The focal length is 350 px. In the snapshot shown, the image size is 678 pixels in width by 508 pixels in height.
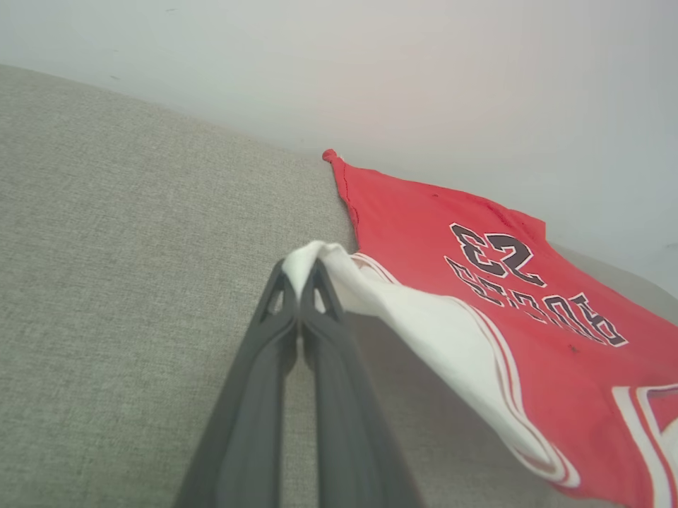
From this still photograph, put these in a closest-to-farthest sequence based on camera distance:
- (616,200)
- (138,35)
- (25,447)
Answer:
(25,447)
(138,35)
(616,200)

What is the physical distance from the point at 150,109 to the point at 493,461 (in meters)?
0.391

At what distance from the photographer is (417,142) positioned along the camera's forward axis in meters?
0.531

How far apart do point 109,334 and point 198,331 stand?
0.042 metres

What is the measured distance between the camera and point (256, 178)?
30.0cm

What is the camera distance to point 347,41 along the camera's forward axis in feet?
1.400

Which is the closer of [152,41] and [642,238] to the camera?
[152,41]

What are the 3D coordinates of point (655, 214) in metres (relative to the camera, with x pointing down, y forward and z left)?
(-0.075, 0.672, -0.602)

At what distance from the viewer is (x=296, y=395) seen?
183mm

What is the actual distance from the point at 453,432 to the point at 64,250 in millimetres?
246

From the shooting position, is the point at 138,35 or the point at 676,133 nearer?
the point at 138,35

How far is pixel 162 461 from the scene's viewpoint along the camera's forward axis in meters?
0.140

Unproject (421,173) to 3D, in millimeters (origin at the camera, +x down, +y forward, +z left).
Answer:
(-133, 571, -134)

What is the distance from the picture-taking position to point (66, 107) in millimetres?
263

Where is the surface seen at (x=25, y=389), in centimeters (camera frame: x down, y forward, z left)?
(5.7, 13.3, 13.1)

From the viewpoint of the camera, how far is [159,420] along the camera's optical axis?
0.487 feet

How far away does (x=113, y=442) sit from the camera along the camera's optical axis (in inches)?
5.38

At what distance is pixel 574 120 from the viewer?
52.1 cm

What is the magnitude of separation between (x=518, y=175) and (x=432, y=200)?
26.4 cm

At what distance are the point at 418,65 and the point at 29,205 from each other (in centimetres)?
44.9

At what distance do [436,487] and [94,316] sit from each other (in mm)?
196

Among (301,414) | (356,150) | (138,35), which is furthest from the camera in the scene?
(356,150)
